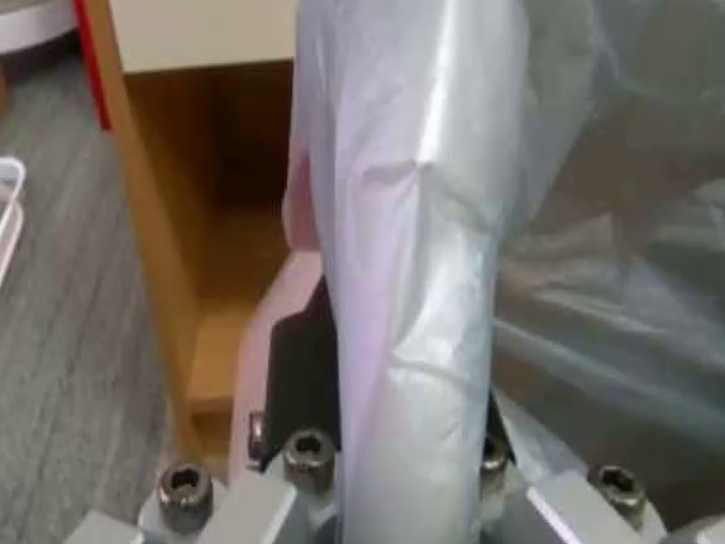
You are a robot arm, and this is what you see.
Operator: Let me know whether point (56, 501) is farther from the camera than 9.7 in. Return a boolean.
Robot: true
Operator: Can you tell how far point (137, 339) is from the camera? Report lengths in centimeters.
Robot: roughly 60.3 cm
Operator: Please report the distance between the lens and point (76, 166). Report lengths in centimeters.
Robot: roughly 79.5 cm
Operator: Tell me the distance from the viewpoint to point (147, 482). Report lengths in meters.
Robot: roughly 0.503 m
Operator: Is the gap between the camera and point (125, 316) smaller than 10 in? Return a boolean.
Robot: false
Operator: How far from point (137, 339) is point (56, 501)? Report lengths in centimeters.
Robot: roughly 14.9 cm
